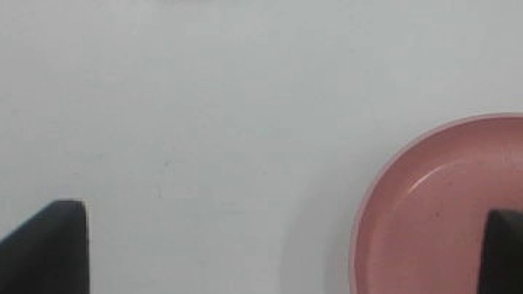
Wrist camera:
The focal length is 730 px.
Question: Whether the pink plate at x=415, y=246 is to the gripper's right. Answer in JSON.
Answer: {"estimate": true}

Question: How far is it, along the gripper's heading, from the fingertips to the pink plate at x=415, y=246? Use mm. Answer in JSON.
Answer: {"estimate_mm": 225}

